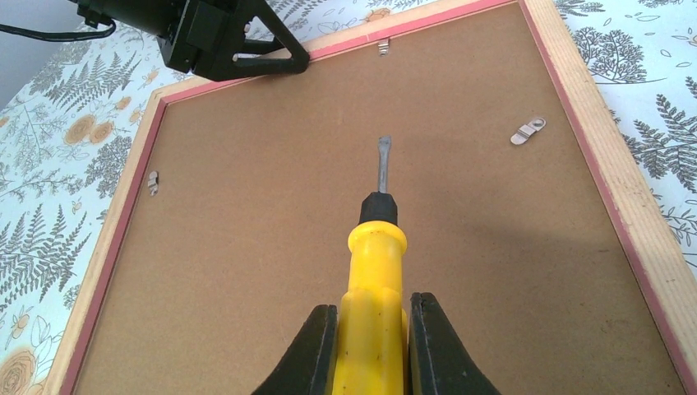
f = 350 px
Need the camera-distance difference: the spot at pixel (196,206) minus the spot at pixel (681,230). 9.5 cm.
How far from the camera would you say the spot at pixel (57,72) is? 47.9 cm.
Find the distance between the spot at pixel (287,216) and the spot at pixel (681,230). 20.2 cm.
